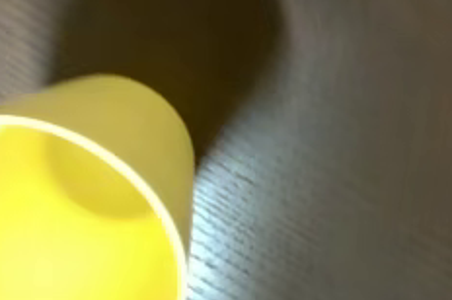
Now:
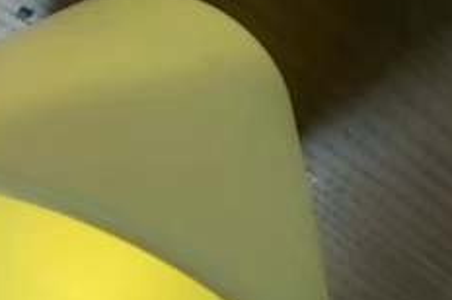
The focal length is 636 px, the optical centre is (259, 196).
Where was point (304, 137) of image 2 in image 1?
[201, 159]
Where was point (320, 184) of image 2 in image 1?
[221, 191]
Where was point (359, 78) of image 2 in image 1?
[232, 120]
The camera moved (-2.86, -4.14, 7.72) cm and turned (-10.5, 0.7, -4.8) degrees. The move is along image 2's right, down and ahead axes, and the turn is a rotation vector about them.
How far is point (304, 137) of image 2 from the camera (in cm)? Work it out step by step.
In image 1: (201, 159)
Lens distortion: small
Corrected for the turn = (201, 159) rotated by (10.5, -0.7, 4.8) degrees = (200, 34)
Parallax in x = 200 − 304 = -104 px
Pixels from centre = 200 − 259 = -59 px
Depth = (focal length × move right − pixels from centre × move ahead) ÷ parallax = (636 × (-2.86) − (-59) × 7.72) ÷ (-104) = (-1818.96 − (-455.48)) ÷ (-104) = -1363.48 ÷ (-104) = 13.1 cm
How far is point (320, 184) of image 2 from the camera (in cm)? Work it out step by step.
In image 1: (221, 191)
Lens distortion: small
Corrected for the turn = (221, 191) rotated by (10.5, -0.7, 4.8) degrees = (218, 69)
Parallax in y = 69 − 184 = -115 px
Pixels from centre = 69 − 196 = -127 px
Depth = (focal length × move down − pixels from centre × move ahead) ÷ parallax = (636 × (-4.14) − (-127) × 7.72) ÷ (-115) = (-2633.04 − (-980.44)) ÷ (-115) = -1652.6 ÷ (-115) = 14.4 cm
